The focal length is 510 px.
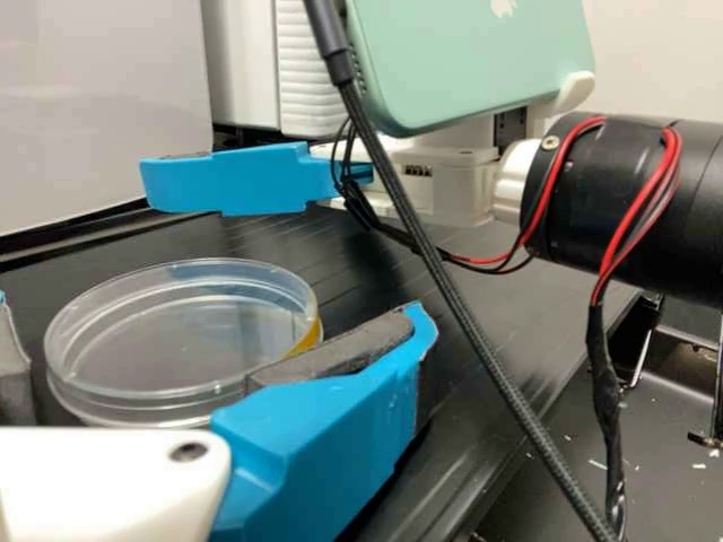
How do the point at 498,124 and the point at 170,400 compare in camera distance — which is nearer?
the point at 170,400

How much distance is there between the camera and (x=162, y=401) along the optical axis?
0.13 meters

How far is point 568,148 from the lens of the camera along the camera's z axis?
0.15 metres

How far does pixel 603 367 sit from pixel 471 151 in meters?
0.08

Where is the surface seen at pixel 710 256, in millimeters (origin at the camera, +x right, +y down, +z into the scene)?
(90, -3, 131)

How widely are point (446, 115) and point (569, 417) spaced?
27.1 cm

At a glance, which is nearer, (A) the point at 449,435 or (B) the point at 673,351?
(A) the point at 449,435

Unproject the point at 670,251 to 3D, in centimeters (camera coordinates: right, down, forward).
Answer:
(8.3, -0.4, 13.6)

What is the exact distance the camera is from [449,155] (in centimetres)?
18.1

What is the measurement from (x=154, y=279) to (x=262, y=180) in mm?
63

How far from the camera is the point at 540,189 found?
6.08 inches

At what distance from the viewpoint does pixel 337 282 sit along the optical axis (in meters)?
0.24

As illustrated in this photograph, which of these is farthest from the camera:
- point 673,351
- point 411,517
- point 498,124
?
point 673,351

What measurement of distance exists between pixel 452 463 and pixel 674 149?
0.336 feet

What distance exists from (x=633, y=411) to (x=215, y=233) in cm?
29.8

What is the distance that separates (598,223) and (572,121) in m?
0.03

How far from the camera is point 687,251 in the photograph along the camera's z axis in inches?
5.26

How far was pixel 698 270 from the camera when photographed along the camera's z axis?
5.27 inches

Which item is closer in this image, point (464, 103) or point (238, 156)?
point (464, 103)

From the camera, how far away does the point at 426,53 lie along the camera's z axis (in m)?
0.14

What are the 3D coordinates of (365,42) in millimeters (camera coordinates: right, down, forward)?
(2, -54, 122)

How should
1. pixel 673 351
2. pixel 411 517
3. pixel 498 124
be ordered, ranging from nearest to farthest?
pixel 411 517 < pixel 498 124 < pixel 673 351

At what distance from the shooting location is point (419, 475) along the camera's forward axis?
137mm
